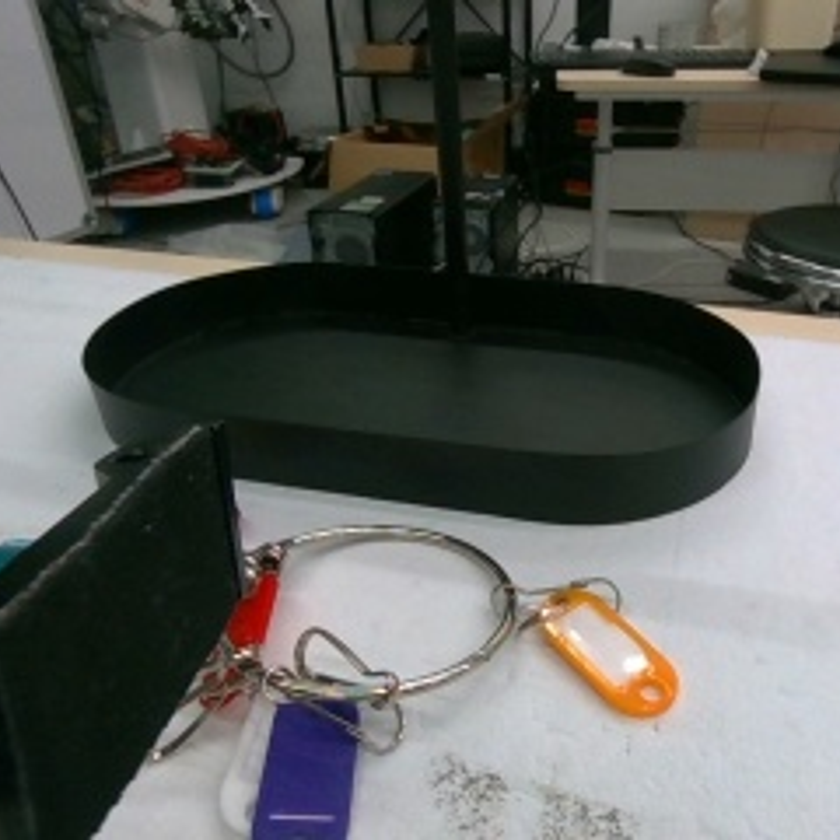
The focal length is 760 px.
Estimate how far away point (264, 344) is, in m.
0.398
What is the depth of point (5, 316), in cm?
44.0
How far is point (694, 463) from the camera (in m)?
0.271
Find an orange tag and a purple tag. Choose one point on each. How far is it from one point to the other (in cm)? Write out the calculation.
Orange tag: at (603, 645), depth ≈ 22.3 cm
Purple tag: at (302, 803), depth ≈ 17.6 cm
Gap in the image plane ≈ 7.9 cm
Depth gap = 22.3 - 17.6 = 4.7 cm
Straight-line distance = √(gap in the image plane² + depth gap²) = √(7.9² + 4.7²) = 9.2 cm
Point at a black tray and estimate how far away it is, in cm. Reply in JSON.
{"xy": [540, 400], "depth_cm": 34.6}
